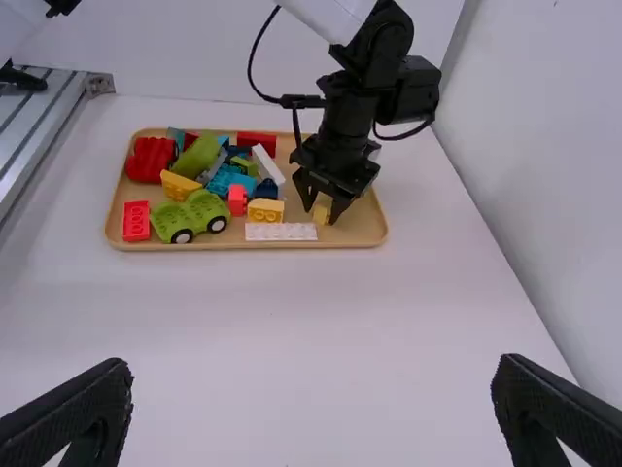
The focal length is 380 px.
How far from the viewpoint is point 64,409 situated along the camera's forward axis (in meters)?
0.070

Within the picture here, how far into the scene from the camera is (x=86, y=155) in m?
0.582

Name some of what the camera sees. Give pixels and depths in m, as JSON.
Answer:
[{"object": "wooden tray", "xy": [176, 248], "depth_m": 0.474}, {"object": "yellow brick", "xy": [264, 210], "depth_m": 0.517}, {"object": "white plate", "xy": [280, 233], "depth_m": 0.511}]

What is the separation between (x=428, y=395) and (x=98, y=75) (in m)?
0.737

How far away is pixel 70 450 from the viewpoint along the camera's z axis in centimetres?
8.1

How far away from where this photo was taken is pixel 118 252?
0.467 m

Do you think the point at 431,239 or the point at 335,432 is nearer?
the point at 335,432

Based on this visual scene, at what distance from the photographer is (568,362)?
47.6 cm

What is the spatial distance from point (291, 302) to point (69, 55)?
589 millimetres

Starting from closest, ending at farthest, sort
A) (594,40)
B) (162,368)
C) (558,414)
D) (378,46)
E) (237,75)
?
1. (558,414)
2. (378,46)
3. (162,368)
4. (594,40)
5. (237,75)

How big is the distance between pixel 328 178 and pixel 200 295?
207 mm

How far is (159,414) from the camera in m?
0.349

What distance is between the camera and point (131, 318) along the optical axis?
41.0 cm

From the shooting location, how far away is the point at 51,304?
407 millimetres

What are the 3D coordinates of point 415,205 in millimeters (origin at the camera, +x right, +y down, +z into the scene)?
(165, -52, 611)

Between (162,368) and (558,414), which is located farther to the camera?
(162,368)

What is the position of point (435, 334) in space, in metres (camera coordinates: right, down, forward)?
(0.147, 0.114, 0.452)

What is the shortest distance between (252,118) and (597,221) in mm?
567
